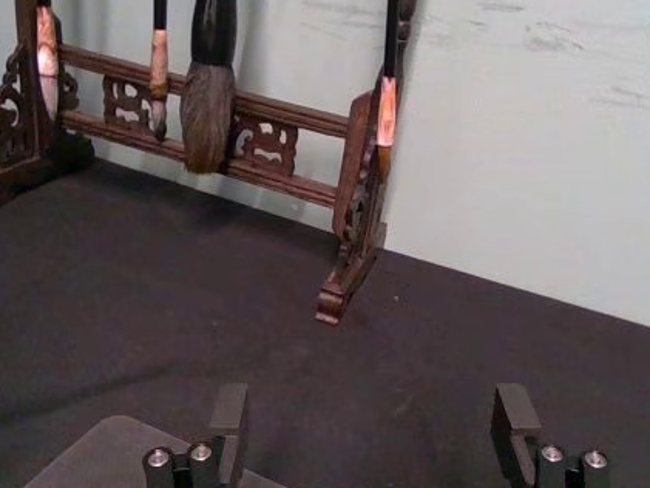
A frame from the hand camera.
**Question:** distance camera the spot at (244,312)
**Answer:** 0.354 meters.

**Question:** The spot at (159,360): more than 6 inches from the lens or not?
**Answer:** Yes.

